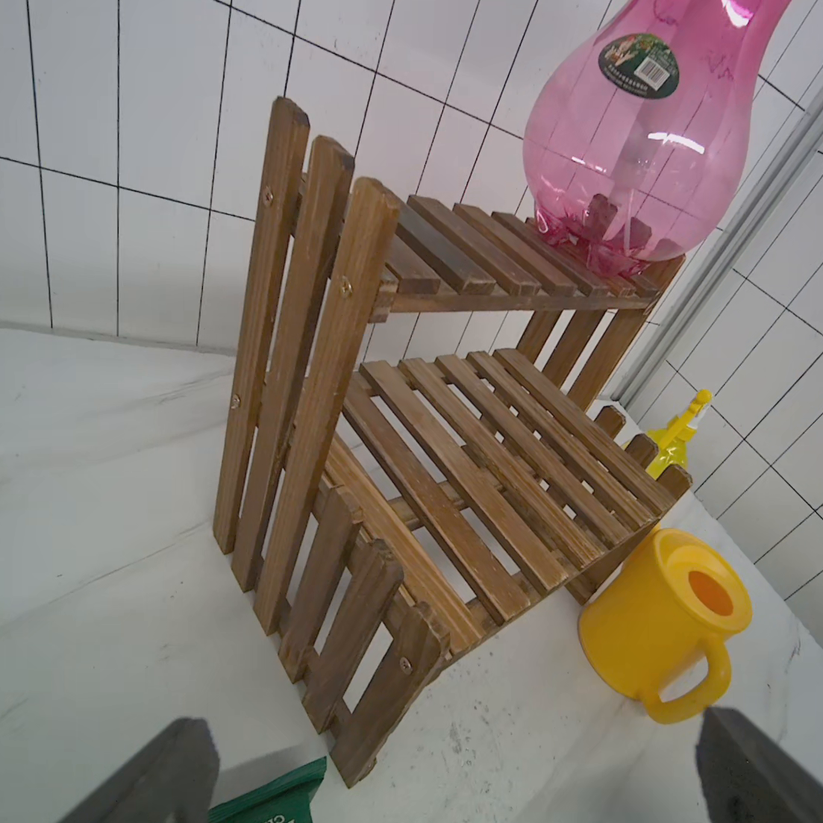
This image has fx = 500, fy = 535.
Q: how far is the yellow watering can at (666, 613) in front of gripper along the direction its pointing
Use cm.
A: 23.0 cm
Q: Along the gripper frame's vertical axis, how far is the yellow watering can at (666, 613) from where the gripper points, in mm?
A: down 193 mm
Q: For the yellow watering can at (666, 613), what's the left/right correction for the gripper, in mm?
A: right 178 mm
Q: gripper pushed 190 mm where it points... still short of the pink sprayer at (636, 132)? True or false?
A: true
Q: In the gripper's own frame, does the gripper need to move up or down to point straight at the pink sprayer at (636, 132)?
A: up
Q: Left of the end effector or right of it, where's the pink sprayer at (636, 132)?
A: right
